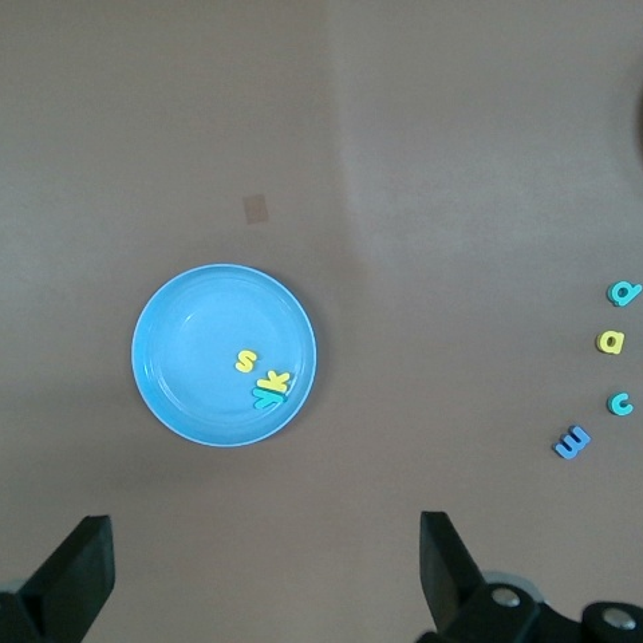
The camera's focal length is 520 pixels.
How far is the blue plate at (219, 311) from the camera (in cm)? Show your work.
True size ≈ 19.6 cm
Opposite edges: (159, 290), (289, 420)
Size in pixels = √((289 - 159)² + (420 - 290)²) = 184 px
Depth = focal length · true size / size in pixels = 520 · 19.6 / 184 = 55.4 cm
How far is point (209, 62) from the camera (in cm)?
55.0
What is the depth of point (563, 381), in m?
0.580
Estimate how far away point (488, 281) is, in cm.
57.1
